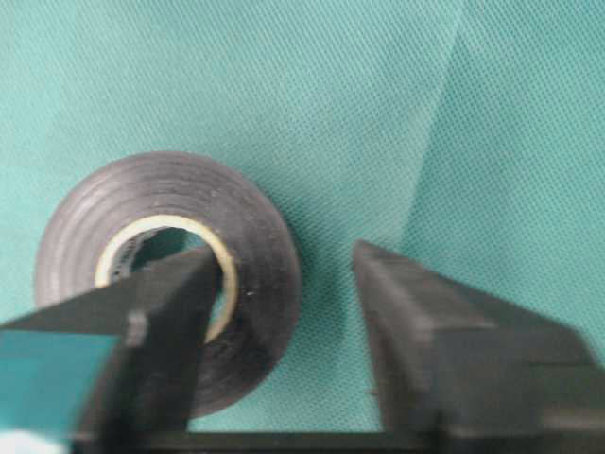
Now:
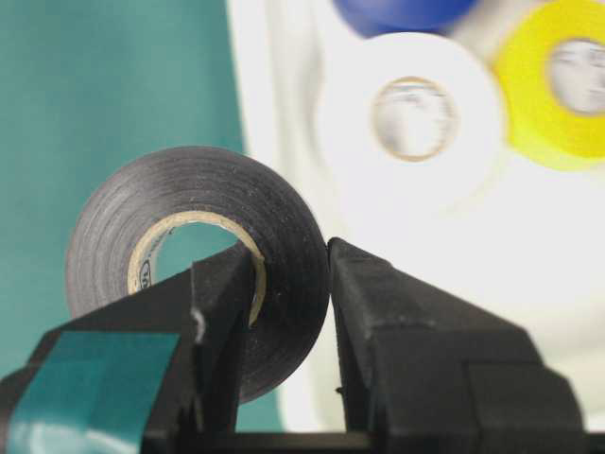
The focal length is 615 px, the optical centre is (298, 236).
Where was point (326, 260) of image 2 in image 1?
on the gripper
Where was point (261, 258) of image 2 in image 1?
moved
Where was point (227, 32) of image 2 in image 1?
out of view
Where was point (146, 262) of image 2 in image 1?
moved
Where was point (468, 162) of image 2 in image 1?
out of view
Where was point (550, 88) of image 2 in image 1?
out of view
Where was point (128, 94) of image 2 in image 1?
out of view
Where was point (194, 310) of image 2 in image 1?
on the gripper
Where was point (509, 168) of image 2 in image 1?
out of view
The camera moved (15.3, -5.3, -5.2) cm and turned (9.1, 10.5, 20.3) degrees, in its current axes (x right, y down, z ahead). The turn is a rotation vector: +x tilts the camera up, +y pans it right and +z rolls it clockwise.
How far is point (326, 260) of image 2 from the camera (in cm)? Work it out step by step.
Match in image 1: it moves with the camera, so can't triangulate
Depth ~ 14.1 cm
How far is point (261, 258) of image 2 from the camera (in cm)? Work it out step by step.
Match in image 1: it moved, so can't triangulate
Depth ~ 14.2 cm
